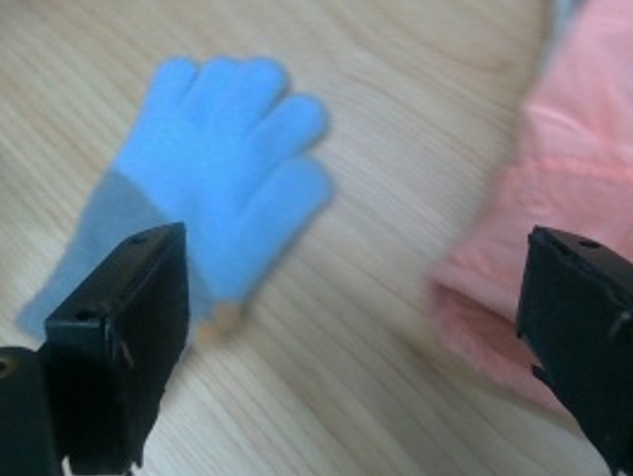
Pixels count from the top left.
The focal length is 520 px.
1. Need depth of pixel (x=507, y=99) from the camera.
20.6 centimetres.
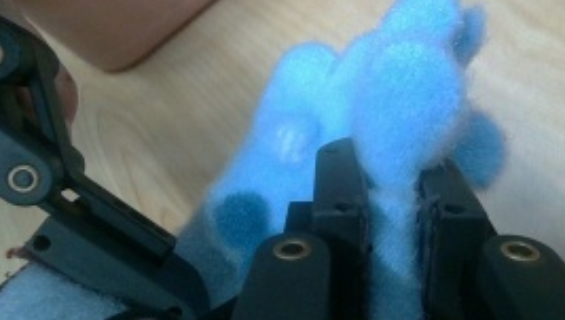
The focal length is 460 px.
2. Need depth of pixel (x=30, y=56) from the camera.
8.6 centimetres.
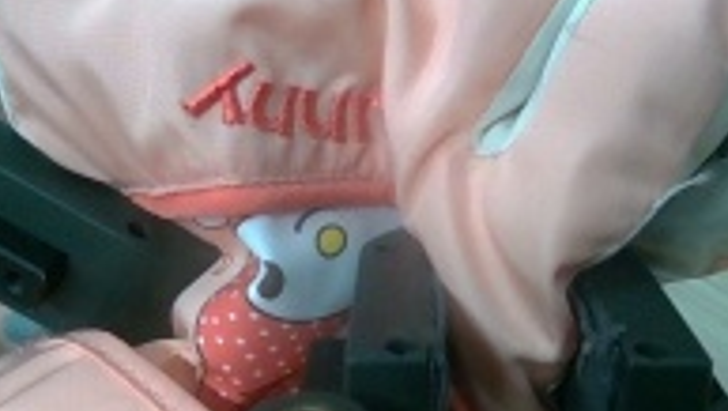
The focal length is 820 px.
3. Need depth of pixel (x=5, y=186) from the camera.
9.5 centimetres.
